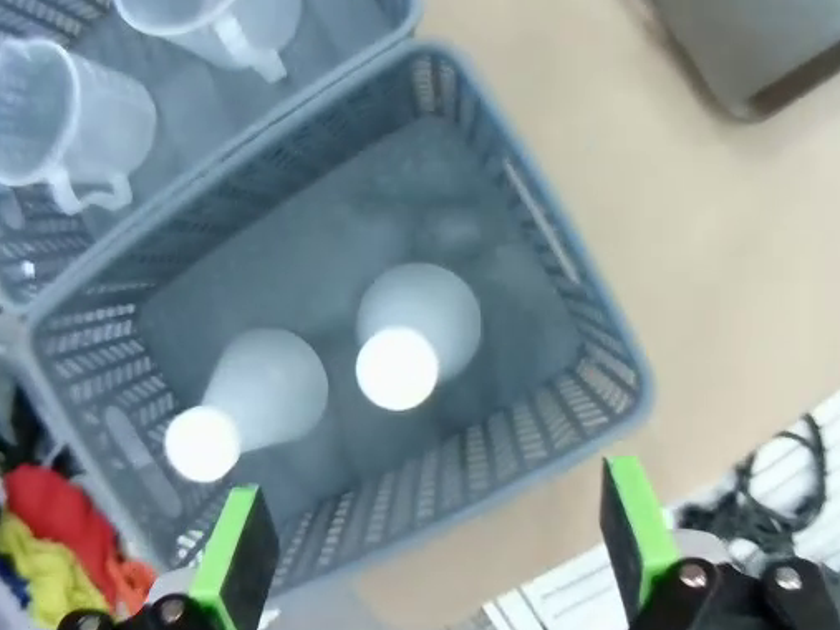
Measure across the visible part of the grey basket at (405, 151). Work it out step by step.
Actual span ≈ 22.0 cm
Edges: (217, 169), (439, 524)
Span in the image = √((439 − 217)² + (524 − 169)²) = 419 px
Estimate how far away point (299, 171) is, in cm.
36.9
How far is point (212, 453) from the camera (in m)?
0.297
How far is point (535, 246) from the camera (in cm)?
38.7
